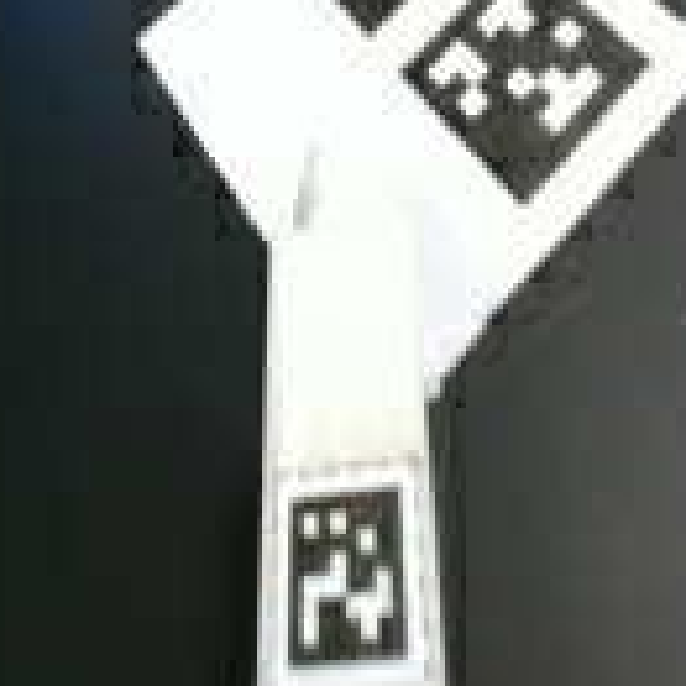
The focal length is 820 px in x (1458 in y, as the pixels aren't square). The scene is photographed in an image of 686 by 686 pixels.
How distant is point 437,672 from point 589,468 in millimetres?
64

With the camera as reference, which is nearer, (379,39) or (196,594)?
(196,594)

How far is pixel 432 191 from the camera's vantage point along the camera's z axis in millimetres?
219

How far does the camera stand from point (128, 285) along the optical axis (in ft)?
0.71

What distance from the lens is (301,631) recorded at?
0.13m

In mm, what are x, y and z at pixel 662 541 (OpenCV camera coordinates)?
(63, 22, 170)

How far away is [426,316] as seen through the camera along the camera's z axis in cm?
20.0

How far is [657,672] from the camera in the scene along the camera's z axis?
15.8cm

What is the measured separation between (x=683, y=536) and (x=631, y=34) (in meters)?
0.10

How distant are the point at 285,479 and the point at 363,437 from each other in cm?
1.5

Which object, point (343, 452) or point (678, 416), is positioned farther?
point (678, 416)

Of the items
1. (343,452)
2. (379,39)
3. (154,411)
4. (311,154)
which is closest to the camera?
(343,452)

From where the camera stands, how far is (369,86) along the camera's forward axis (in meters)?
0.24

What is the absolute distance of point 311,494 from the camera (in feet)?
0.47

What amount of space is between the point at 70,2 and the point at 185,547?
147 mm

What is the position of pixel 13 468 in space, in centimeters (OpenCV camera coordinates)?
(-8.0, 1.7, 19.5)

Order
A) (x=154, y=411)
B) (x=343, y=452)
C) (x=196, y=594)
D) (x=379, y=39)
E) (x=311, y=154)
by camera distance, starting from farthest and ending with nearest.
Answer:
(x=379, y=39) > (x=311, y=154) > (x=154, y=411) > (x=196, y=594) > (x=343, y=452)

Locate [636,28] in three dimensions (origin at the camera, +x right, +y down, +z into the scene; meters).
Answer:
(0.079, -0.048, 0.236)

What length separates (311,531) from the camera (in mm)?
140

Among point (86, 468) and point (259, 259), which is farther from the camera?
point (259, 259)

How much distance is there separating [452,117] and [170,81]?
87 mm

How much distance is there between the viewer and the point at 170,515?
18.4cm

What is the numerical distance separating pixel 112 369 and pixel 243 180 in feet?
0.16
